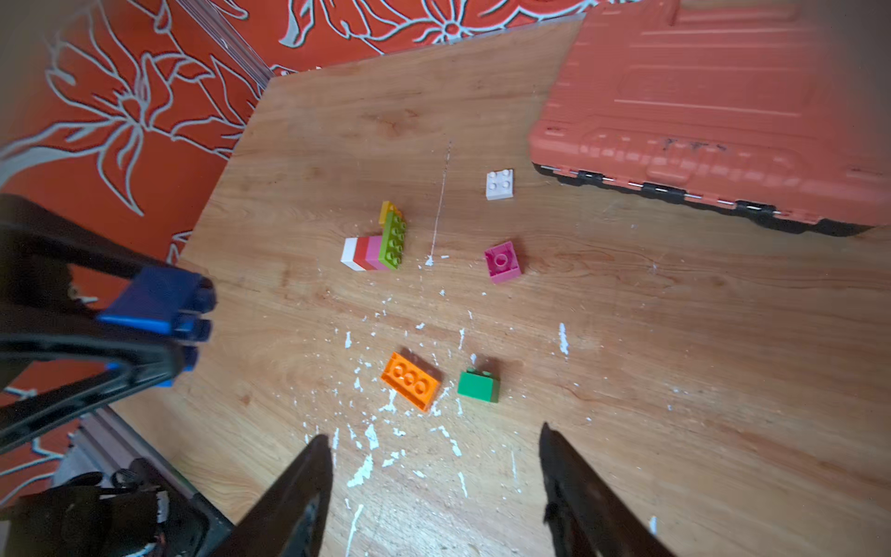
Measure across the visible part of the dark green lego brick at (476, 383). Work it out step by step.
Physical size ≈ 3.6 cm
Opposite edges: (460, 380), (499, 389)
Size in the image = √((499 - 460)² + (389 - 380)²) = 40 px
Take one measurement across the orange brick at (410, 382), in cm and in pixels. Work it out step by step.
Physical size ≈ 6.3 cm
Opposite edges: (386, 366), (433, 398)
Size in the image = √((433 - 386)² + (398 - 366)²) = 57 px
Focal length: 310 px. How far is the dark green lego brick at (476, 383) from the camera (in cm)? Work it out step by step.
Depth = focal length · physical size / size in the image = 310 · 3.6 / 40 = 27.9 cm
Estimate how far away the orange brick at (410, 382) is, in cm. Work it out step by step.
Depth = focal length · physical size / size in the image = 310 · 6.3 / 57 = 34.3 cm
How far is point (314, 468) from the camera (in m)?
0.083
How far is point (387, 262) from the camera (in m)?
0.393
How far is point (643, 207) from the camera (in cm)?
31.5
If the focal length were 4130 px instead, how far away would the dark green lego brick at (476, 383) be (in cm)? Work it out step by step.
Depth = focal length · physical size / size in the image = 4130 · 3.6 / 40 = 371.7 cm
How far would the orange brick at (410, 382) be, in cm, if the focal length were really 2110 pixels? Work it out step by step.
Depth = focal length · physical size / size in the image = 2110 · 6.3 / 57 = 233.2 cm
